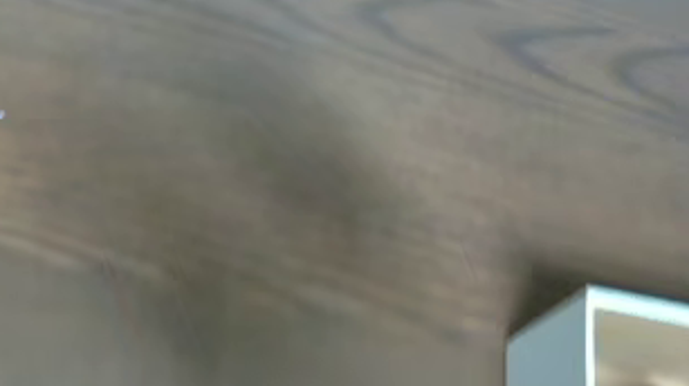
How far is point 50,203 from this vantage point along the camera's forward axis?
44.8cm

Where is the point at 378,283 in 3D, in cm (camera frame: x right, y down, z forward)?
(2.0, 5.8, 47.4)

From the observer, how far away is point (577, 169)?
54.9 centimetres

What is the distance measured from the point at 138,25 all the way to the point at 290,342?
259 mm

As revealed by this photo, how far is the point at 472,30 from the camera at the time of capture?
589 mm

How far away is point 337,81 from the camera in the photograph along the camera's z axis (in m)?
0.539

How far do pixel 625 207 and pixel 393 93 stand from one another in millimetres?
181

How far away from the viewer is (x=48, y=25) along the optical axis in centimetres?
50.9

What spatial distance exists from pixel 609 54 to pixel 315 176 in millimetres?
271

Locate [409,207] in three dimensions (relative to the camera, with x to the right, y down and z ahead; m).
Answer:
(0.042, 0.010, 0.504)

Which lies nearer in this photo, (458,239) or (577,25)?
(458,239)

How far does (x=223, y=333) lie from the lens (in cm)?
43.7

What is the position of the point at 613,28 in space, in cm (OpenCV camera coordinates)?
(21.6, -13.5, 62.1)

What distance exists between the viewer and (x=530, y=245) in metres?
0.511

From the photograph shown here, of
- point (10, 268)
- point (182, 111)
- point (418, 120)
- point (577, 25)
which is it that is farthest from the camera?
point (577, 25)

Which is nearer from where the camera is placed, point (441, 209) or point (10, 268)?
point (10, 268)

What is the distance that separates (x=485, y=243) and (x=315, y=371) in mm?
148

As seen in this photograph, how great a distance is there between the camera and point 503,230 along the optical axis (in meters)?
0.512

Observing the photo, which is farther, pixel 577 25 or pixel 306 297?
pixel 577 25

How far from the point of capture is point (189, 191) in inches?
18.65

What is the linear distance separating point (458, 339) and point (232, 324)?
0.142 metres

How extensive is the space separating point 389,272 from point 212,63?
0.196 meters

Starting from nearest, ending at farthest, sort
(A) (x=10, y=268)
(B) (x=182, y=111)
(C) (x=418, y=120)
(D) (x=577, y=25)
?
(A) (x=10, y=268) < (B) (x=182, y=111) < (C) (x=418, y=120) < (D) (x=577, y=25)
